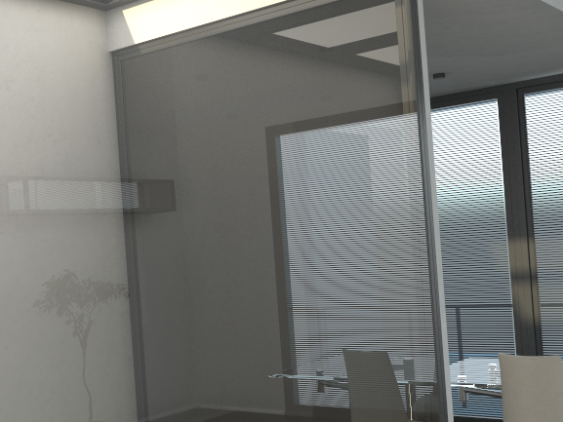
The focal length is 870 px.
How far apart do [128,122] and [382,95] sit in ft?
4.58

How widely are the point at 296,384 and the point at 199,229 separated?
2.13ft

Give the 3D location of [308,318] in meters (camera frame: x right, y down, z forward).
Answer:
(0.09, 0.35, 2.80)

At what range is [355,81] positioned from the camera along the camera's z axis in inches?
125

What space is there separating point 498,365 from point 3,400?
4.21 m

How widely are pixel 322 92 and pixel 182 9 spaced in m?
0.72

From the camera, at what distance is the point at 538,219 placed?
6767mm

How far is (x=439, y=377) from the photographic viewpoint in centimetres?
354

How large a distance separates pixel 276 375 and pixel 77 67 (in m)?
1.13

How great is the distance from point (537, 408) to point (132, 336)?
2832 millimetres

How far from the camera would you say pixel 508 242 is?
6.87 metres

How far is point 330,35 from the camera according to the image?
10.0 ft

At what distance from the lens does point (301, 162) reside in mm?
2843

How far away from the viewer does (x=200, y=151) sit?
7.95ft

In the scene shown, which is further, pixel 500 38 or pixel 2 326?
pixel 500 38

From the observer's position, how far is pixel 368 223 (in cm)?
317

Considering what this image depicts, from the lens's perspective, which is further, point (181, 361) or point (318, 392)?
point (318, 392)

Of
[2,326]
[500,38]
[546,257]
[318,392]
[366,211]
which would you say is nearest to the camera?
[2,326]

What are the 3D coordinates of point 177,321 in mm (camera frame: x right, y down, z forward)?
(-278, 294, 2282)

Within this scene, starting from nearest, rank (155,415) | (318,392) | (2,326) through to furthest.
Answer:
1. (2,326)
2. (155,415)
3. (318,392)

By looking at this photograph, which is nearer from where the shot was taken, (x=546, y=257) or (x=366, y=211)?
(x=366, y=211)

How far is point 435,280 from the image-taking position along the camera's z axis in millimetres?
3576

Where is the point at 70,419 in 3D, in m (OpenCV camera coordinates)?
(-0.49, 0.48, 1.95)
